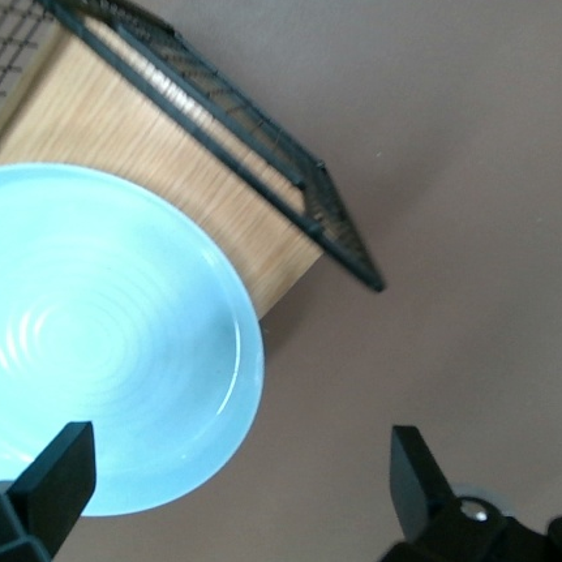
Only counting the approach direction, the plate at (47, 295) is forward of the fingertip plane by 8.3 centimetres.
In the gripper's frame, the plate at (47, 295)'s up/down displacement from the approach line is 3.1 centimetres up.
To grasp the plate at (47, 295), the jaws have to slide left.
